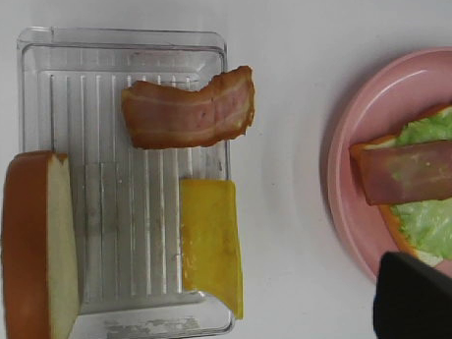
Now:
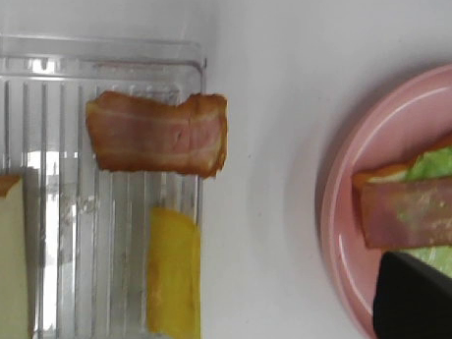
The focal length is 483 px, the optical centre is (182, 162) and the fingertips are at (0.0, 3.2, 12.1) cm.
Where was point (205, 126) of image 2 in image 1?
[231, 96]
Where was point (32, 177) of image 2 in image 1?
[76, 156]
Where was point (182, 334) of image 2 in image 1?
[217, 284]
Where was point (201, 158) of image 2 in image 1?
[229, 124]
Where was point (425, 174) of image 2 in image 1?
[411, 140]
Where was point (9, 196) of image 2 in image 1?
[64, 165]
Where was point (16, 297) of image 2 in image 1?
[70, 254]
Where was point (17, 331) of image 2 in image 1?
[73, 285]
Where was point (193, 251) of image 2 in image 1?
[228, 199]
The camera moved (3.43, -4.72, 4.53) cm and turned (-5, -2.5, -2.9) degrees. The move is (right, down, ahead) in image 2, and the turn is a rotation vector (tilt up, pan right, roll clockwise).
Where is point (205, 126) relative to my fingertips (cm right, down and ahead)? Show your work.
Same point in image 1: (231, 96)
Lens distortion: small
With the camera's turn undone = (231, 96) rotated by (5, 2.5, 2.9) degrees = (258, 55)
Disparity in y = 55 - 126 = -71 px
Pixels from centre = 55 - 162 = -107 px
Depth = (focal length × move down - pixels from centre × move ahead) / disparity = (483 × (-4.72) - (-107) × 4.53) / (-71) = (-2279.76 - (-484.71)) / (-71) = -1795.05 / (-71) = 25.3 cm
Right of the camera = (x - centre x) × depth / focal length = (205 - 182) × 25.3 / 483 = 1.2 cm
Down from the camera = (y - centre y) × depth / focal length = (126 - 162) × 25.3 / 483 = -1.9 cm
Offset = (right, down, depth) - fingertips = (1.2, -1.9, 25.3) - (0.0, 3.2, 12.1) = (1.2, -5.1, 13.2) cm
Between the fingers? no
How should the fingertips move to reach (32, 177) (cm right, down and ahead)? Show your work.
Same point in image 1: (76, 156)
Lens distortion: small
With the camera's turn undone = (76, 156) rotated by (5, 2.5, 2.9) degrees = (99, 109)
Disparity in y = 109 - 177 = -68 px
Pixels from centre = 109 - 162 = -53 px
Depth = (focal length × move down - pixels from centre × move ahead) / disparity = (483 × (-4.72) - (-53) × 4.53) / (-68) = (-2279.76 - (-240.09)) / (-68) = -2039.67 / (-68) = 30.0 cm
Right of the camera = (x - centre x) × depth / focal length = (32 - 182) × 30.0 / 483 = -9.3 cm
Down from the camera = (y - centre y) × depth / focal length = (177 - 162) × 30.0 / 483 = 0.9 cm
Offset = (right, down, depth) - fingertips = (-9.3, 0.9, 30.0) - (0.0, 3.2, 12.1) = (-9.3, -2.3, 17.9) cm
Between the fingers? no
